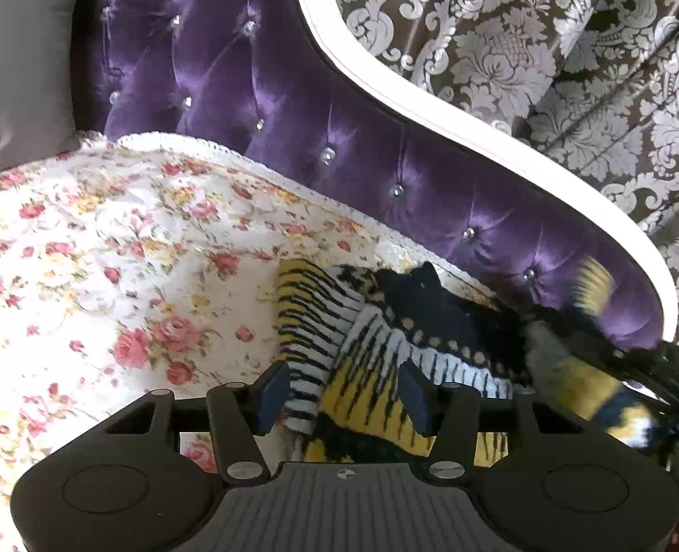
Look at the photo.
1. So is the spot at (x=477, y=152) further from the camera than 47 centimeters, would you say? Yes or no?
no
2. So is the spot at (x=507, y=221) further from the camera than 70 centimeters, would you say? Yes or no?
no
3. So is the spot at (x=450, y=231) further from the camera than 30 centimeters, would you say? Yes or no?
yes
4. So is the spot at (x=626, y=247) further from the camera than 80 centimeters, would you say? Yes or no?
no
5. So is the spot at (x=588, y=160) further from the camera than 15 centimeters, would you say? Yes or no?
yes
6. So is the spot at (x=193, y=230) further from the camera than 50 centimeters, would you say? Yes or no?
no
